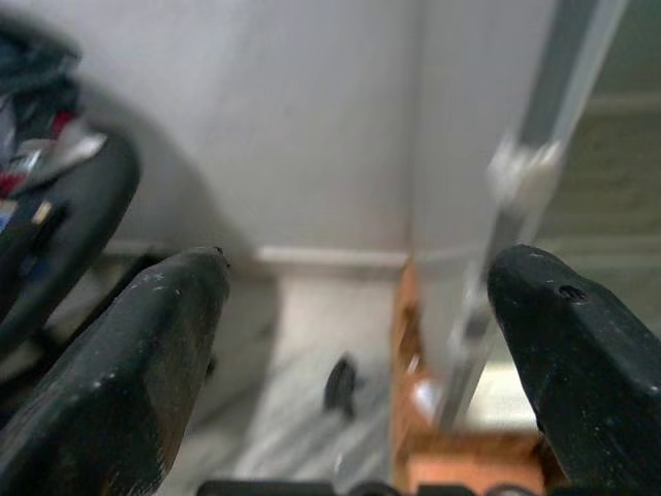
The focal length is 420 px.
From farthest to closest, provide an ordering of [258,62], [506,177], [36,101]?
[258,62], [36,101], [506,177]

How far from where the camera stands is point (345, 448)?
796 millimetres

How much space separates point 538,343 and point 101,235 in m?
0.65

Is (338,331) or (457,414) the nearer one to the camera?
(457,414)

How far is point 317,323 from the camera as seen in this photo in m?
0.97

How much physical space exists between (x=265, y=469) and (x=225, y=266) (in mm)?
796

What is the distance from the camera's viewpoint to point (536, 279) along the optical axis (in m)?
0.08

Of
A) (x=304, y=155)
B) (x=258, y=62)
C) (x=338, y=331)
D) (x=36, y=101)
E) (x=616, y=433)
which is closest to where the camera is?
(x=616, y=433)

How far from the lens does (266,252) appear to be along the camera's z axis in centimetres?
101.2

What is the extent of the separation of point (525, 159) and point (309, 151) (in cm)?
60.3

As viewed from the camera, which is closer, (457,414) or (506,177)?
(506,177)

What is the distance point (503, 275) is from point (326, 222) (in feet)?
2.73

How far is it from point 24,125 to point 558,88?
2.198ft

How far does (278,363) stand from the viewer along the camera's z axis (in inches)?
35.92

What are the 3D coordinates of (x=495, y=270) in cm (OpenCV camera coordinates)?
(3.8, 0.5, 9.9)

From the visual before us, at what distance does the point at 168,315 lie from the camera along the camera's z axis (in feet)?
0.22

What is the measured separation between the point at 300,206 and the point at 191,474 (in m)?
0.56

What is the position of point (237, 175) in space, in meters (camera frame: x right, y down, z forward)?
(-0.199, -0.152, 0.866)

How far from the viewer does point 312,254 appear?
99.2cm

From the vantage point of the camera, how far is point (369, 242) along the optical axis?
94.6cm

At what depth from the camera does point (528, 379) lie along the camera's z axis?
8.5cm

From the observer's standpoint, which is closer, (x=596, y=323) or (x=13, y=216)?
(x=596, y=323)

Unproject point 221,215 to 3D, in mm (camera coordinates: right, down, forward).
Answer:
(-252, -75, 945)
